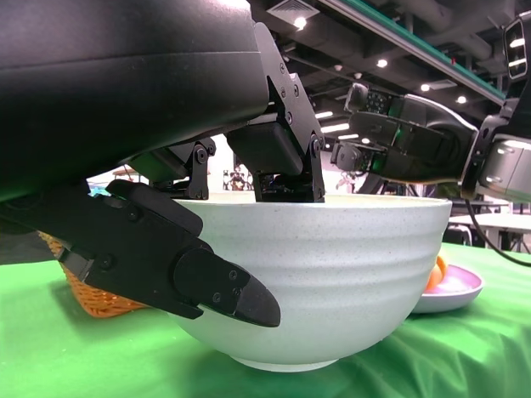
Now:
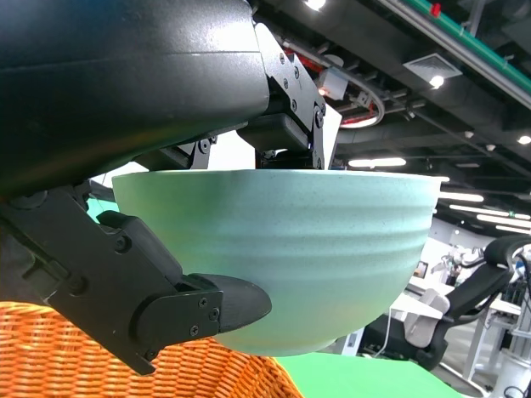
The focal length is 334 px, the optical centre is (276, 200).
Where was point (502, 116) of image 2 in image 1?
[360, 45]
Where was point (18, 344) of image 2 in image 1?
hidden
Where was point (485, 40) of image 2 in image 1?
out of view
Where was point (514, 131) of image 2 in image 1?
[372, 57]
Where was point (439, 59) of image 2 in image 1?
[297, 1]
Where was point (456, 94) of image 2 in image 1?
[319, 32]
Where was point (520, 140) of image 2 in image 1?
[379, 64]
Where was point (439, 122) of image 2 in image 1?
[311, 60]
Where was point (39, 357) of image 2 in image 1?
hidden
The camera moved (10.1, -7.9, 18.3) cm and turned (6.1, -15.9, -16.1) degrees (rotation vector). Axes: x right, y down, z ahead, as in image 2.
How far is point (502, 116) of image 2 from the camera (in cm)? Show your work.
Match in image 1: (360, 45)
Lens distortion: small
With the camera's turn undone = (360, 45) rotated by (-6.1, 15.9, 16.1) degrees = (503, 114)
Shift in y = 114 - 116 = -2 px, too small to triangulate
Estimated depth ≈ 444.1 cm
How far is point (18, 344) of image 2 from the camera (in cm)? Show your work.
Match in image 1: hidden, so can't triangulate
Estimated depth ≈ 28.1 cm
